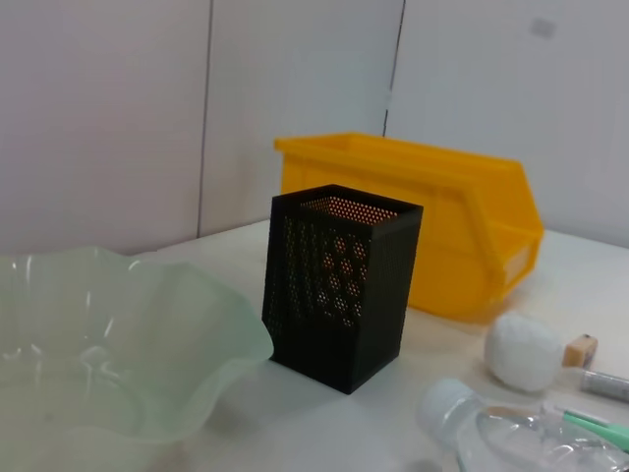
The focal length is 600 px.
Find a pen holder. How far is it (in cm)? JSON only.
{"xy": [341, 243], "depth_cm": 34.3}
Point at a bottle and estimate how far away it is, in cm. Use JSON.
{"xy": [489, 438], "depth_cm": 26.8}
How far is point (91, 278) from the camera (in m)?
0.39
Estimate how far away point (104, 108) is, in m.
0.48
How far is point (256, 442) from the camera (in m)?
0.31
